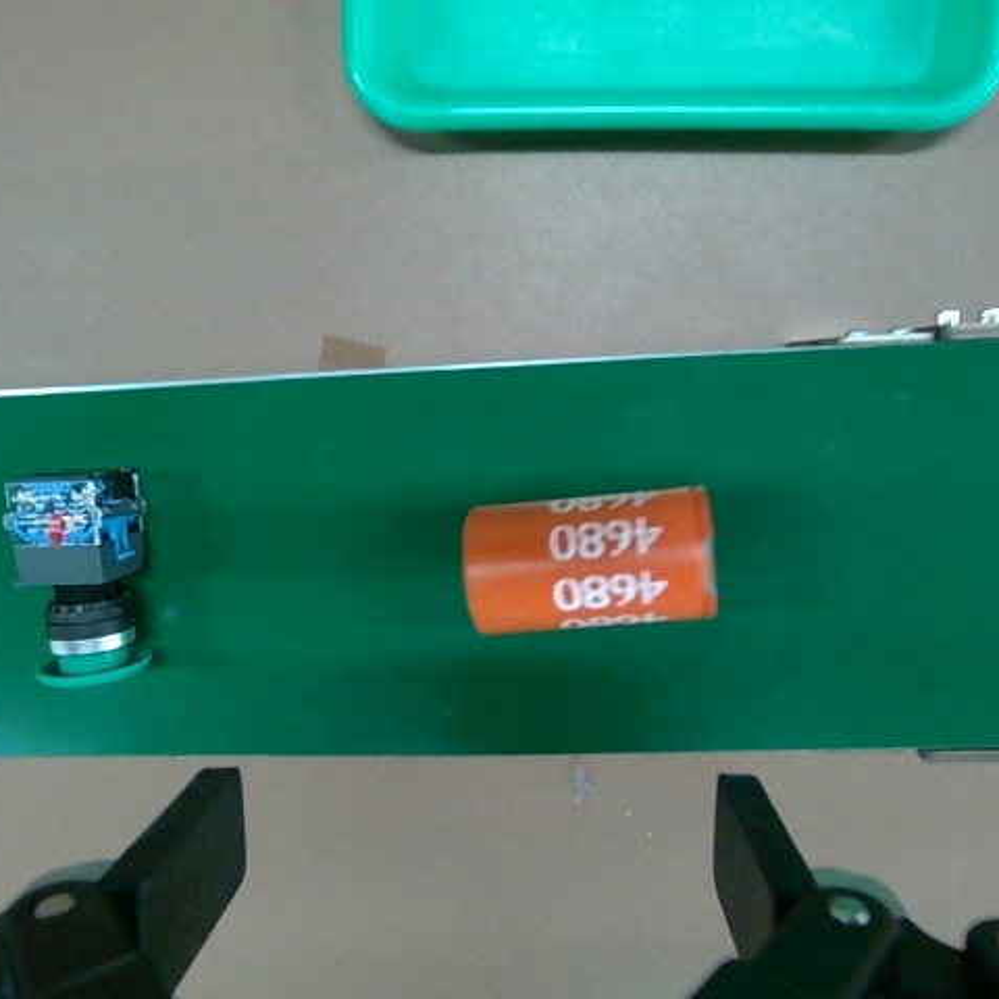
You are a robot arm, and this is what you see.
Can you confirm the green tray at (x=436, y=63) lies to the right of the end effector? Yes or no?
No

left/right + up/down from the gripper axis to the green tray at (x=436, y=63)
Left: 3.1 cm / up: 22.1 cm.

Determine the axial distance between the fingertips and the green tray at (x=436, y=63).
Approximately 19.5 cm.

